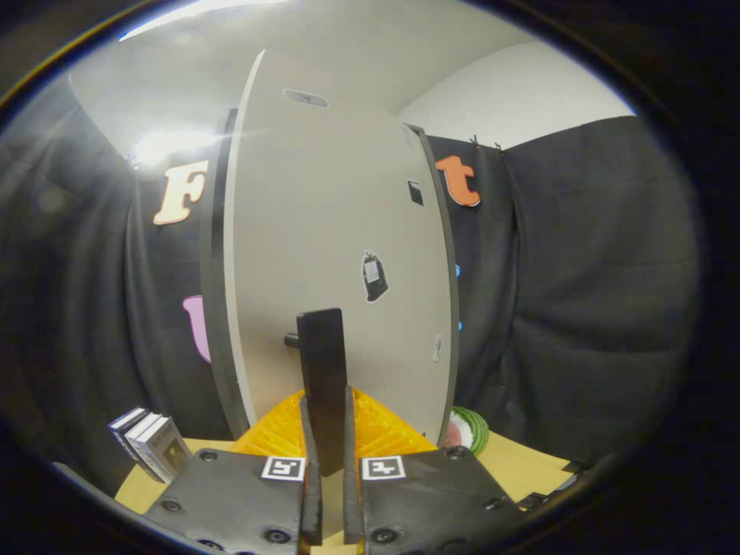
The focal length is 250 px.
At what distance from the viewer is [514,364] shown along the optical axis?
38.99 inches

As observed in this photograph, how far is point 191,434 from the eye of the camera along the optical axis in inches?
23.52

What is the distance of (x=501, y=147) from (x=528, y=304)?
3.208ft

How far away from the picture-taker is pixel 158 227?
0.682 metres

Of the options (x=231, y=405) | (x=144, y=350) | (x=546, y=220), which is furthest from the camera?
(x=546, y=220)

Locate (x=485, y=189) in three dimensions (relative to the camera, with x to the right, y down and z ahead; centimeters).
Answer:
(53.4, -45.7, 100.4)

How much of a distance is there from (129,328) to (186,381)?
32.5cm

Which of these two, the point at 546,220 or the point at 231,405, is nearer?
the point at 231,405

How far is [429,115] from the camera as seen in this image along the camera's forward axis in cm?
161.7

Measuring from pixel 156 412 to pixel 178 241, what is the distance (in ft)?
2.523

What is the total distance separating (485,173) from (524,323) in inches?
31.46

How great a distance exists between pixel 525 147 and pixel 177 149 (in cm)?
167.2

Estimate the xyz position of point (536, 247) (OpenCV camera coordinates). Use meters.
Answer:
(0.743, -0.159, 0.937)

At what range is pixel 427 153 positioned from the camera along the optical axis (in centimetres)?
43.0

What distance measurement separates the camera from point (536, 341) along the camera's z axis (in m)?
0.896

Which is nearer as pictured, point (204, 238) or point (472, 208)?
point (204, 238)

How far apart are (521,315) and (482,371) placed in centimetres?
33.0

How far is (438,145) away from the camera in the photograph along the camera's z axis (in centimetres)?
101.0

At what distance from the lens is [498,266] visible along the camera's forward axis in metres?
0.972

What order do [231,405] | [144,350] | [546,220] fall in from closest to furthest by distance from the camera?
[231,405]
[144,350]
[546,220]

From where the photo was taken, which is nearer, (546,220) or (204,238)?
(204,238)

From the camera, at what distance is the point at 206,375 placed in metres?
0.666

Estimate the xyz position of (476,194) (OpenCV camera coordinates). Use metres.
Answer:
(0.477, -0.415, 0.989)
